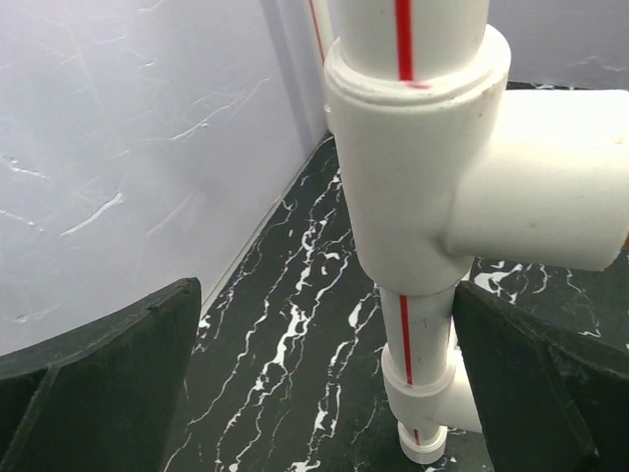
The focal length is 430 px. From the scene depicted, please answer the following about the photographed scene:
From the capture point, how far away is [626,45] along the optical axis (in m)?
0.50

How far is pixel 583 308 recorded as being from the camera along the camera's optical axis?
0.36 metres

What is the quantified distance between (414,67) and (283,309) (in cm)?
36.2

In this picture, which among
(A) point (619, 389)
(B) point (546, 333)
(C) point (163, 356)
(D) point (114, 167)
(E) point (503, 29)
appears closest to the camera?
(A) point (619, 389)

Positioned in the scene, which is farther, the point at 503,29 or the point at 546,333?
the point at 503,29

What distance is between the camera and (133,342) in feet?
0.34

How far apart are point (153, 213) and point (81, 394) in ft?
1.12

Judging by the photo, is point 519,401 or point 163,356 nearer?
point 519,401

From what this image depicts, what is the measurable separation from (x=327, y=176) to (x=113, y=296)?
0.28 m

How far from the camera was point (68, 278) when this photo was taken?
0.35 metres

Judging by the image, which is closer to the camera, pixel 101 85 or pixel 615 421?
pixel 615 421

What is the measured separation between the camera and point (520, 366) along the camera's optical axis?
0.10 m

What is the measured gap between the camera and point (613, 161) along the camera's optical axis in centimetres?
10.0

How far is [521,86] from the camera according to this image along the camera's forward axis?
586 mm

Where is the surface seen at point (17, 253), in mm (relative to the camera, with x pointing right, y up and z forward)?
(-211, -12, 307)

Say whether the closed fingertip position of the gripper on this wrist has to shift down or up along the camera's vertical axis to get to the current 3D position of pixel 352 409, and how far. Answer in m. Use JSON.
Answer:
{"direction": "down", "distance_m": 0.127}

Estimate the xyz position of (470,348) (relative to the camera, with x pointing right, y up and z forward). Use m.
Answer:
(0.049, -0.035, 0.130)

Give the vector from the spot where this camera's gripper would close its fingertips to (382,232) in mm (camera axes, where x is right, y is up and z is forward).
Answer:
(17, 20, -24)

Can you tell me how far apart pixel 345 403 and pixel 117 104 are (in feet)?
1.01

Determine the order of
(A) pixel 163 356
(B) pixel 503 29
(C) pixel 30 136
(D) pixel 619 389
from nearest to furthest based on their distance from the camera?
(D) pixel 619 389, (A) pixel 163 356, (C) pixel 30 136, (B) pixel 503 29

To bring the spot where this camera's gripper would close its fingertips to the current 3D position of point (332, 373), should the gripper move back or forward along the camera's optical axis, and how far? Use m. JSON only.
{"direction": "forward", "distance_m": 0.229}

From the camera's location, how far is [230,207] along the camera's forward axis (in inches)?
19.50

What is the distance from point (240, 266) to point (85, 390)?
0.40m

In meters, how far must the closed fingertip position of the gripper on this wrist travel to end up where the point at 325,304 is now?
0.28

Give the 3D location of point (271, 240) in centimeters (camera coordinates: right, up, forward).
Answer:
(-4.9, -0.5, 49.3)

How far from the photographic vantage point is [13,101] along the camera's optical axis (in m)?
0.28

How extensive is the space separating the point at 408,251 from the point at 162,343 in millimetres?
75
